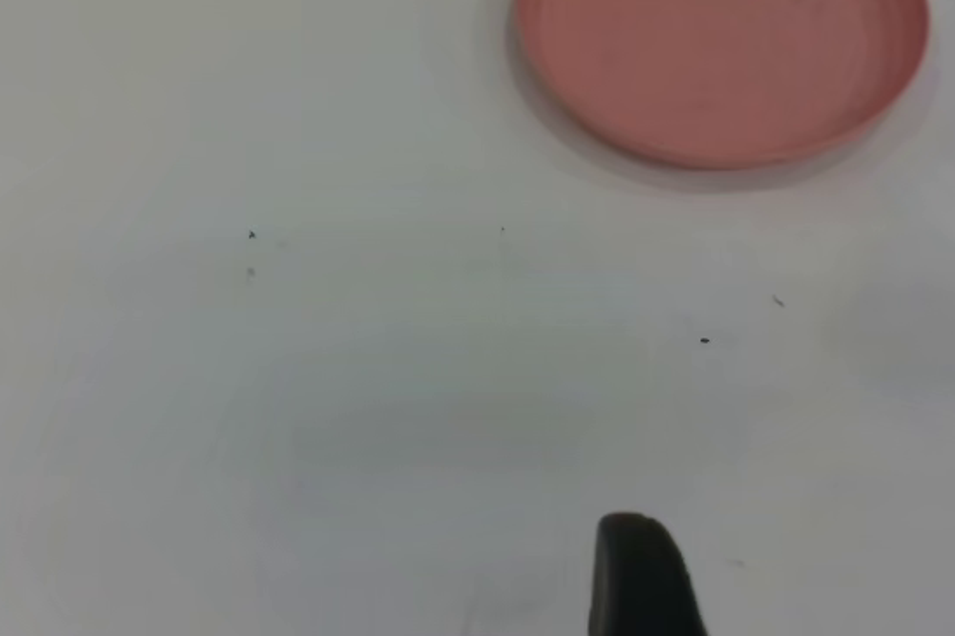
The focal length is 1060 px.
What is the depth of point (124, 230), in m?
0.50
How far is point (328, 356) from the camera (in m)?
0.47
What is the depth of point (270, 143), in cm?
51.7
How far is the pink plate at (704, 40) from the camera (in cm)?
50.0
